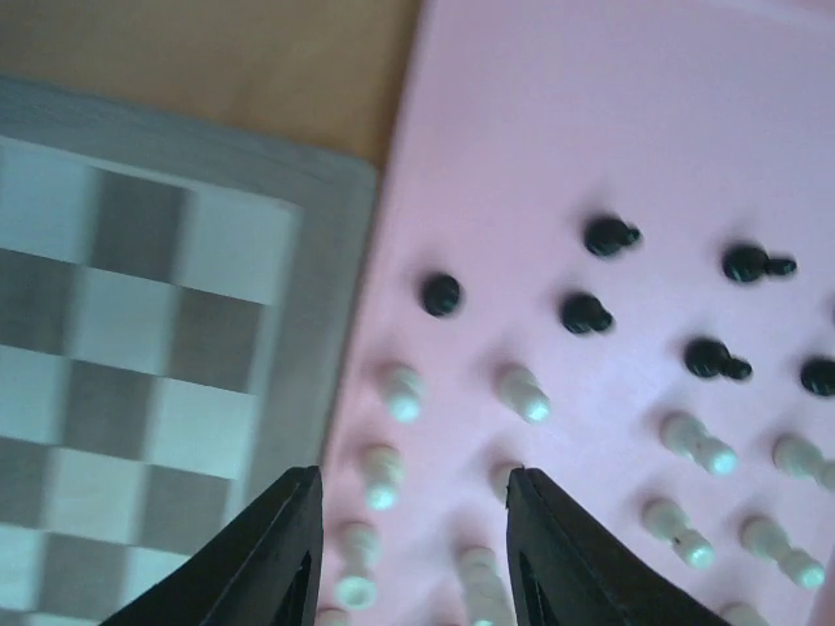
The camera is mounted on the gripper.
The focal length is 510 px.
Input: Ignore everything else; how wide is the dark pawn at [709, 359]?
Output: 13 millimeters
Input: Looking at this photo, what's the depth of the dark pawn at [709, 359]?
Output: Roughly 190 millimeters from the viewpoint.
